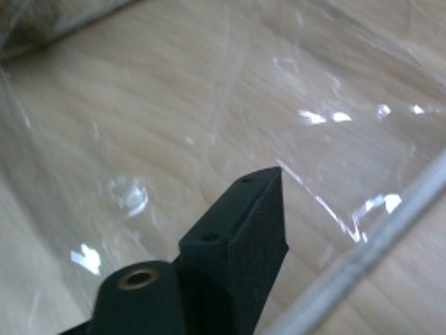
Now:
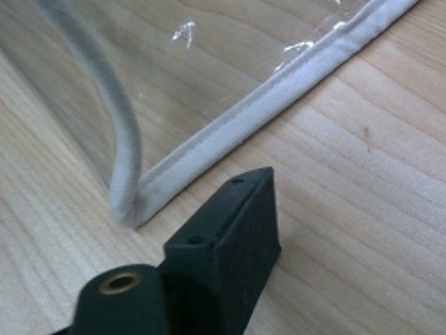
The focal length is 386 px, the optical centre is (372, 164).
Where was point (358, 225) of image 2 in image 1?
out of view
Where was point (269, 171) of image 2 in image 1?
on the gripper
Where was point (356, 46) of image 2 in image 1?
[365, 267]
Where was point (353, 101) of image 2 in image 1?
[360, 329]
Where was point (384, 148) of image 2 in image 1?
out of view
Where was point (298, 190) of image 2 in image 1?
out of view
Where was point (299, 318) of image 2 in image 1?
out of view
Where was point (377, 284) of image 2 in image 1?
out of view
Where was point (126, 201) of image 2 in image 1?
out of view
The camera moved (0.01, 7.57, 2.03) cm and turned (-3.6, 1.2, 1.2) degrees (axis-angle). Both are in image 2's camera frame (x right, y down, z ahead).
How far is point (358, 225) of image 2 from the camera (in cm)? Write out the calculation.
Same point in image 1: out of view, so can't triangulate
Depth: about 11.0 cm
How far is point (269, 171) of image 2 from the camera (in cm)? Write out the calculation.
Same point in image 1: it moves with the camera, so can't triangulate
Depth: about 8.8 cm
